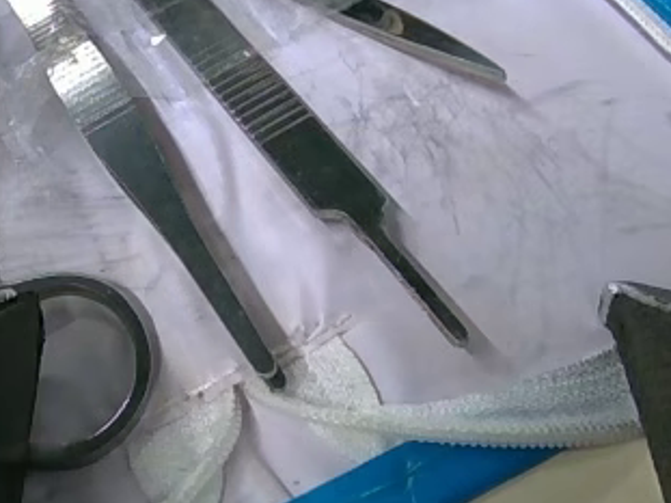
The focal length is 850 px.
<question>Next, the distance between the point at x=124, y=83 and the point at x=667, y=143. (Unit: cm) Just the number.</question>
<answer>7.9</answer>
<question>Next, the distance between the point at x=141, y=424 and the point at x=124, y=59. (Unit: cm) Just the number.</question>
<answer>6.5</answer>
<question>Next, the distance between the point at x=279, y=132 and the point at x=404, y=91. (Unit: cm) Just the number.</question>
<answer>2.0</answer>
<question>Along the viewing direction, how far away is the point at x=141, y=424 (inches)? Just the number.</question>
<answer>3.9</answer>
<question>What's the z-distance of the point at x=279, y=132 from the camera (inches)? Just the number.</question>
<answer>4.9</answer>
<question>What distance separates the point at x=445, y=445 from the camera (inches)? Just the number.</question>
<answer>3.9</answer>
